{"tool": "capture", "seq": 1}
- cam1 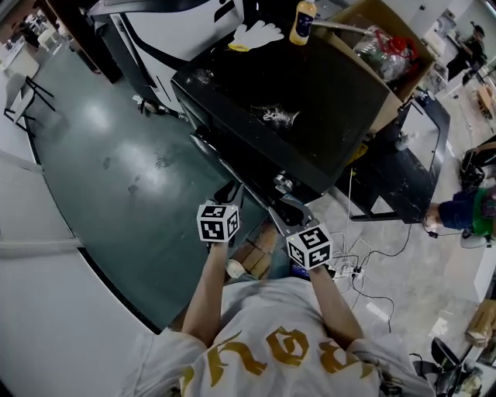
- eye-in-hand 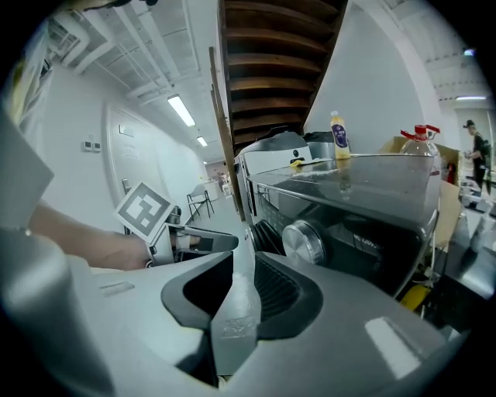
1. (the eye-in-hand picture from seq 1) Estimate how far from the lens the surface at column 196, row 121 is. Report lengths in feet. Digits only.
9
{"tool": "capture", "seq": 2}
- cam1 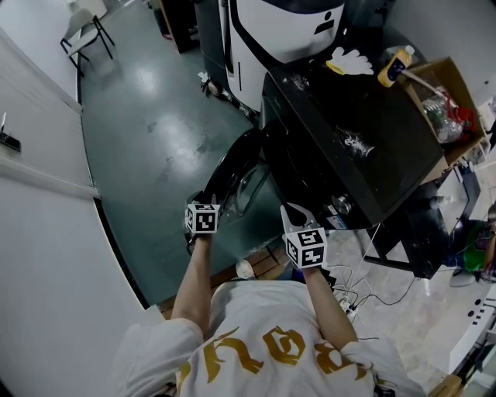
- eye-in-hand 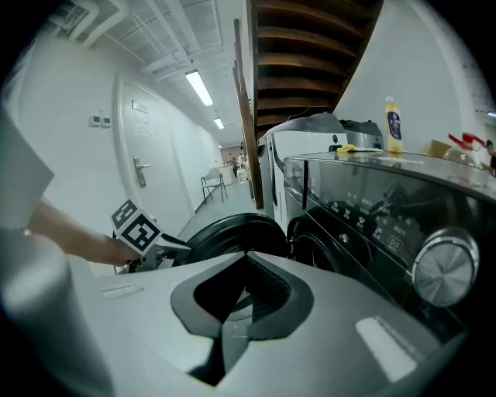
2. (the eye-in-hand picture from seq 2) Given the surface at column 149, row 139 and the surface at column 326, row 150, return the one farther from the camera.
surface at column 149, row 139
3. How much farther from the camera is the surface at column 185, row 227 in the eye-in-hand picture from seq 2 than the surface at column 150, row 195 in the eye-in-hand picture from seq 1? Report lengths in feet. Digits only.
5
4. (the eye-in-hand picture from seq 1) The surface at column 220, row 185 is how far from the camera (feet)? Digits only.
14
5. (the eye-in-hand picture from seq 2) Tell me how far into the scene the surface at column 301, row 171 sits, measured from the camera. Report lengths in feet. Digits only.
1
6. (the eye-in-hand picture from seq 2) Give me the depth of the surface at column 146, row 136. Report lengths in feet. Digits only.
4
